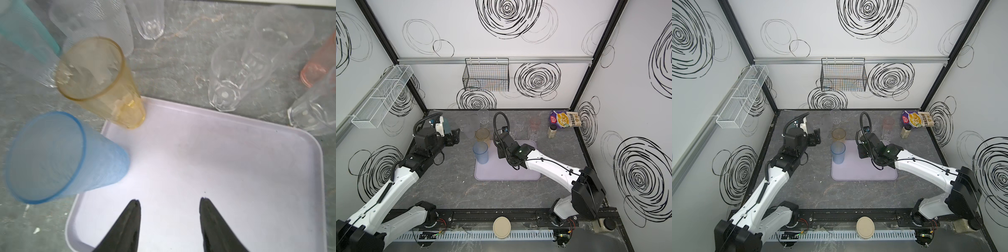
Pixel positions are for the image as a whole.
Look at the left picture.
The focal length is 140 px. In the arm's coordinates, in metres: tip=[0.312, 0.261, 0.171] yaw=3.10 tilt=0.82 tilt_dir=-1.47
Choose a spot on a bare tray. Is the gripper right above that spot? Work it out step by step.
Bare tray: pixel (233, 163)
Spot straight below the gripper: (181, 189)
Error right in the picture: about 0.092 m
Error up in the picture: about 0.039 m
Picture right, in the arm's axes = (cos(yaw), sin(yaw)) = (cos(3.10), sin(3.10)) = (-0.999, 0.042)
Picture up, in the arm's axes = (-sin(yaw), cos(yaw)) = (-0.042, -0.999)
Move = error right * picture right + error up * picture up = 0.092 * (-0.999, 0.042) + 0.039 * (-0.042, -0.999) = (-0.094, -0.035) m
New position = tip + move = (0.312, 0.261) + (-0.094, -0.035) = (0.218, 0.226) m
Distance to move = sqrt((-0.094)^2 + (-0.035)^2) = 0.100 m
Lined up (within 0.02 m)? 0.100 >= 0.02, so no
